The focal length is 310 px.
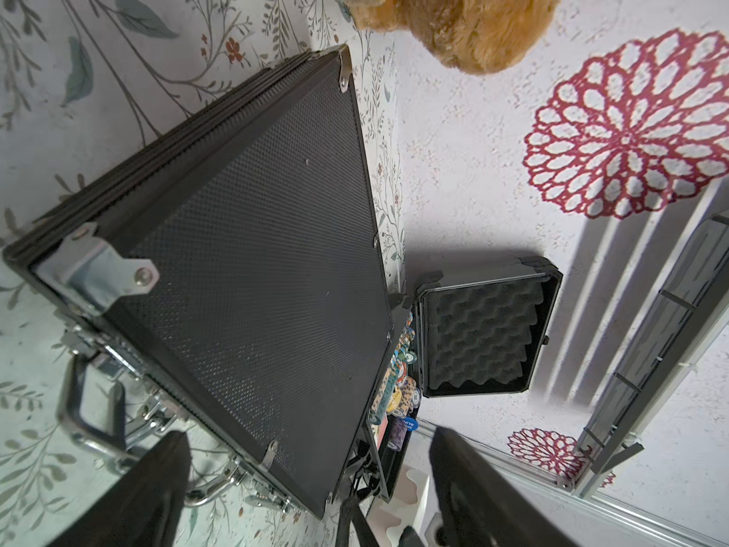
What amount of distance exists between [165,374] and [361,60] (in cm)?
33.5

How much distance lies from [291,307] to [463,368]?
569 mm

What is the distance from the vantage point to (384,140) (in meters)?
0.409

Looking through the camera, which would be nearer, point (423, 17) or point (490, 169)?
point (423, 17)

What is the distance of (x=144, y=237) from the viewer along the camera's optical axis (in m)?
0.102

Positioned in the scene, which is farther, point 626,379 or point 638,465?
point 638,465

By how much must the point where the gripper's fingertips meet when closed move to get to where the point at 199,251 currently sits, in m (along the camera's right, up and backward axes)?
(-0.057, 0.059, -0.029)

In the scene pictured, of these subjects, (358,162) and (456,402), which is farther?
(456,402)

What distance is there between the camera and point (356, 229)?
28.2 cm

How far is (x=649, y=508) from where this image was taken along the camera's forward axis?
82.6 cm

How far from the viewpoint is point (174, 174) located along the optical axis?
4.59 inches

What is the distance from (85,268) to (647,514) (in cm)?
118.1

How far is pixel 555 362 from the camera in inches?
26.62

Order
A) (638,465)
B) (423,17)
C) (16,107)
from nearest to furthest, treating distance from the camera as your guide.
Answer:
(16,107) → (423,17) → (638,465)

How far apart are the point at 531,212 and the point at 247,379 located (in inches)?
19.27

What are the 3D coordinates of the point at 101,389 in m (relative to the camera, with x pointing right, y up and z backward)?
(-0.135, -0.056, -0.138)

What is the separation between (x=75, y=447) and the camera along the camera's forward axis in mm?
129

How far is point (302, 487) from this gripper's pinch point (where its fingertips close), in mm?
183

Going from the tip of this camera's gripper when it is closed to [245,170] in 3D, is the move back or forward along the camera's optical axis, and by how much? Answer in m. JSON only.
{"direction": "forward", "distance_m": 0.053}

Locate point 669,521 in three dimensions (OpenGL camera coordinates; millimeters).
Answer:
(685, -531, -825)

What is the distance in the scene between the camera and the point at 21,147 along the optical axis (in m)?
0.100

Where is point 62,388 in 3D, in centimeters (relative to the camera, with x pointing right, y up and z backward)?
(-13.9, -5.0, -12.1)

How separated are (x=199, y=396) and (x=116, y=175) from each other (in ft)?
0.337

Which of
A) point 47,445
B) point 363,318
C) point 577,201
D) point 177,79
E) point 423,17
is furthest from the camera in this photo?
point 577,201

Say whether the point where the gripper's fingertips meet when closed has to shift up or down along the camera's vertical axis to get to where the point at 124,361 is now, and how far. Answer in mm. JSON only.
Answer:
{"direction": "up", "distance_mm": 18}

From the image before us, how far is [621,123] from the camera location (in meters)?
0.408

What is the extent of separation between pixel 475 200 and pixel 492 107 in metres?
0.133
